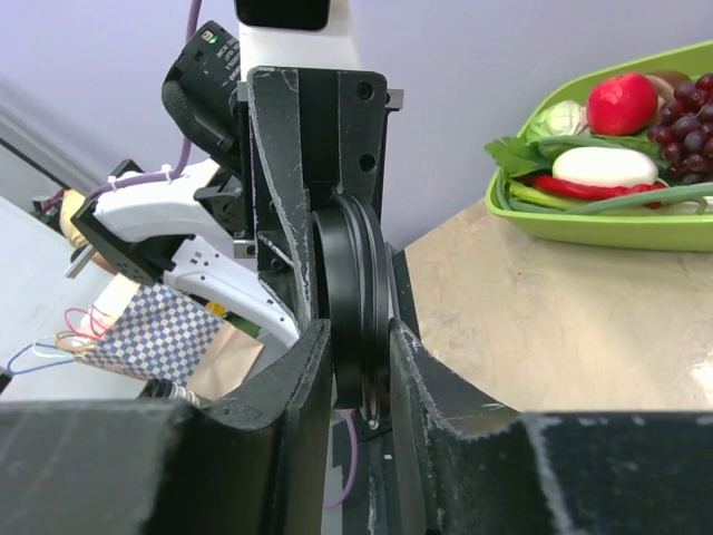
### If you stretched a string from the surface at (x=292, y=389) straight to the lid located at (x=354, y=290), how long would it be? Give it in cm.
Close to 5.9 cm.

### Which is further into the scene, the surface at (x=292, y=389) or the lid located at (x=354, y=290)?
The lid located at (x=354, y=290) is further away.

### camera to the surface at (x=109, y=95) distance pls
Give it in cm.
Looks like 68.3 cm.

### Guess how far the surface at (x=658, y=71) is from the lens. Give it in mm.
Close to 548 mm.

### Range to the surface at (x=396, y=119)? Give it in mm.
I'd estimate 712 mm.

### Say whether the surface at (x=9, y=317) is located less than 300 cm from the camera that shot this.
Yes.

